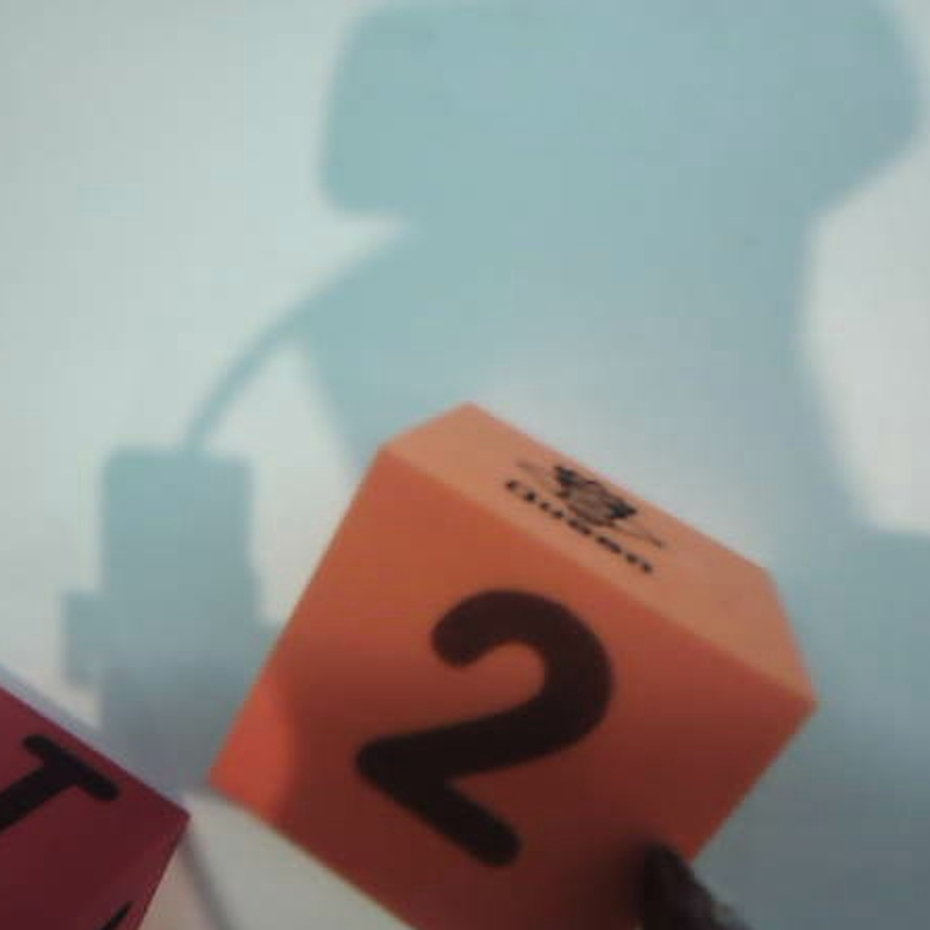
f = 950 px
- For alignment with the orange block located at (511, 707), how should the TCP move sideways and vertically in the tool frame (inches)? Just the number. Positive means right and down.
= 1.0, -0.2
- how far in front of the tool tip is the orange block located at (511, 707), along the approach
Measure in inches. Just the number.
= 0.7
